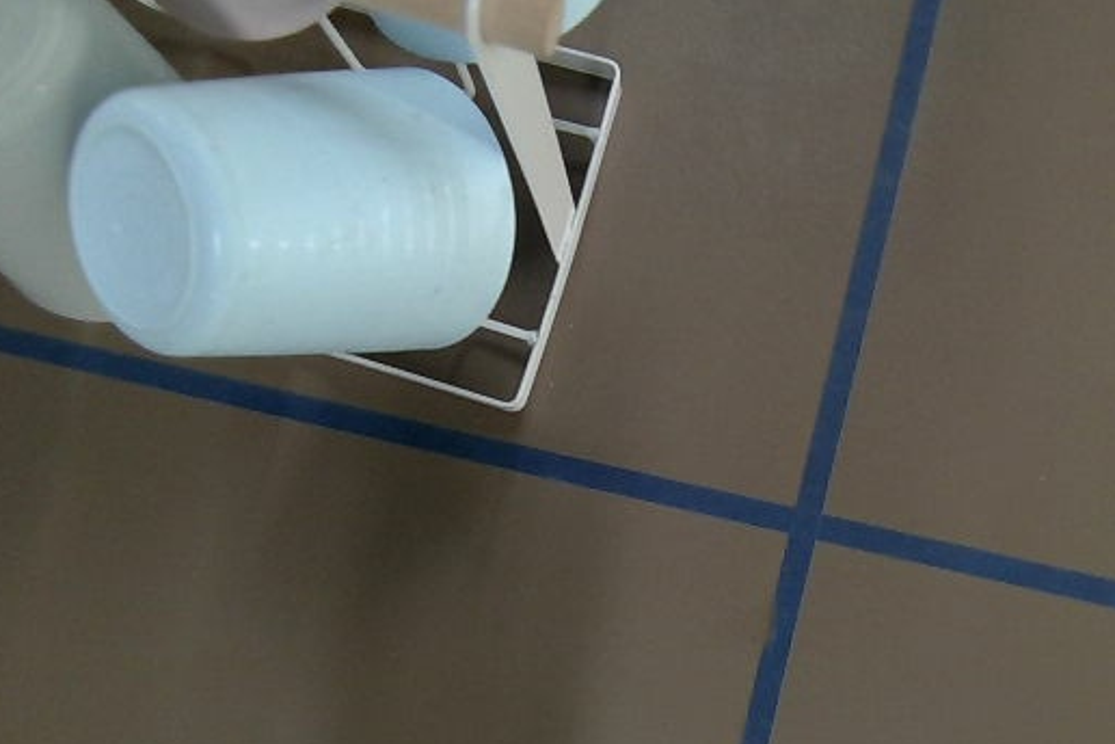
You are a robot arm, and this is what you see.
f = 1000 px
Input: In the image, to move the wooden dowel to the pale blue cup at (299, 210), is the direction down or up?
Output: down
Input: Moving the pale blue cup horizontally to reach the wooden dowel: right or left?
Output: right
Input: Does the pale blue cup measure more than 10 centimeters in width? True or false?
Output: false
